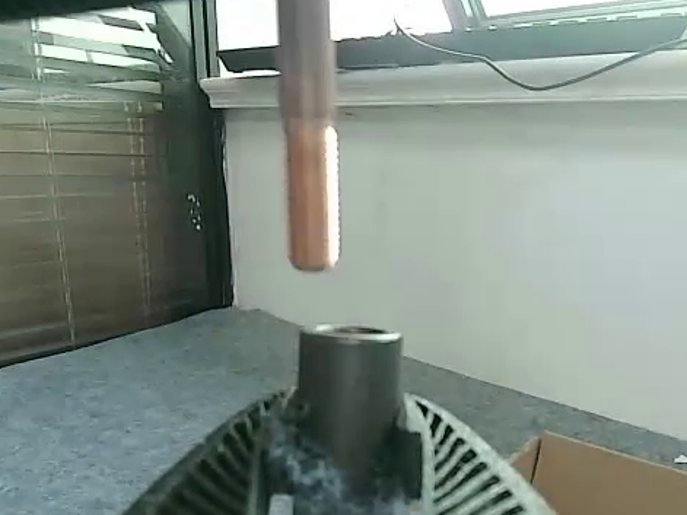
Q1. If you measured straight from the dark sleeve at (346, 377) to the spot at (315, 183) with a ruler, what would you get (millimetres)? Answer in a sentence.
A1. The estimated distance from the spot at (315, 183) to the dark sleeve at (346, 377) is 32 millimetres.

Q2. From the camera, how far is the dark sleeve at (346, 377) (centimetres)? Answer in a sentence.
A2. In camera coordinates, the dark sleeve at (346, 377) has a depth of 10.5 centimetres.

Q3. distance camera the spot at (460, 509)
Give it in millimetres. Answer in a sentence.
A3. The spot at (460, 509) is at a depth of 90 millimetres.

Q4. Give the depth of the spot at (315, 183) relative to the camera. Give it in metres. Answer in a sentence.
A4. The spot at (315, 183) is at a depth of 0.109 metres.

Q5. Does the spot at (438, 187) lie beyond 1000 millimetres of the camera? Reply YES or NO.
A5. NO

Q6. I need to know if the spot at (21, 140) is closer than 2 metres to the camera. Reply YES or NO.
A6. YES

